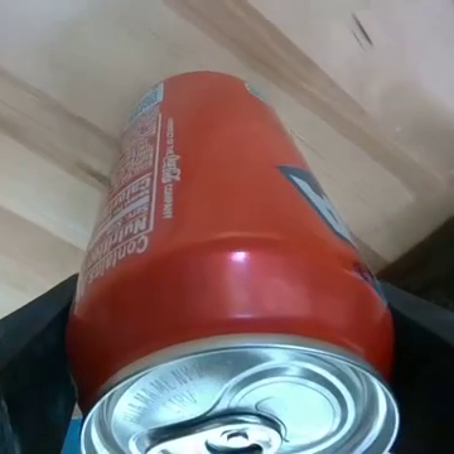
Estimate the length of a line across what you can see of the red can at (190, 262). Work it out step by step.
Actual size ≈ 5.4 cm
Endpoints: (85, 262), (361, 262)
Size in pixels = 361 - 85 = 276 px
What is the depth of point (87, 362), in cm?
7.2
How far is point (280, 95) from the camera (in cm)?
16.5
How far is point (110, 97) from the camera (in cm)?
16.4
